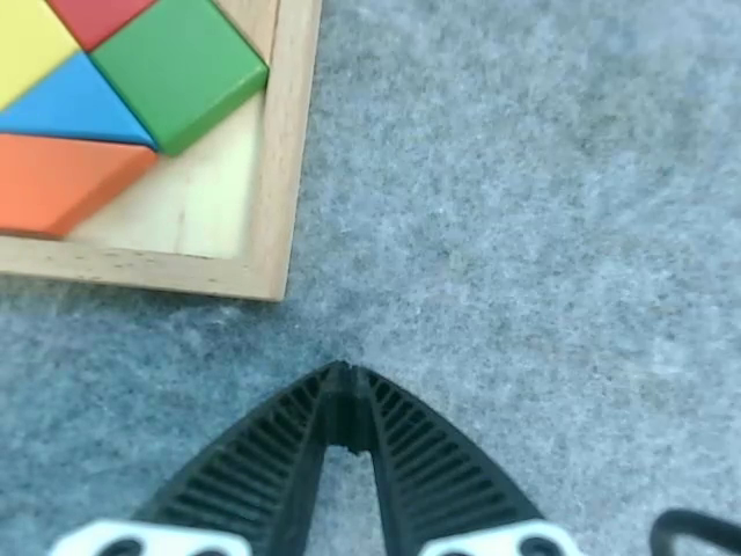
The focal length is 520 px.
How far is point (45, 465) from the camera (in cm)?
13.5
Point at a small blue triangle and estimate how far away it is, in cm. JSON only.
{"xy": [73, 104], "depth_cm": 13.8}
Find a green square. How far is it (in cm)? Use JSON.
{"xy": [181, 66], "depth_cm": 13.8}
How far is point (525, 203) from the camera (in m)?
0.14
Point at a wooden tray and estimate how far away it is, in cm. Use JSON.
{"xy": [204, 226], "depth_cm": 14.1}
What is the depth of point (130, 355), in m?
0.14
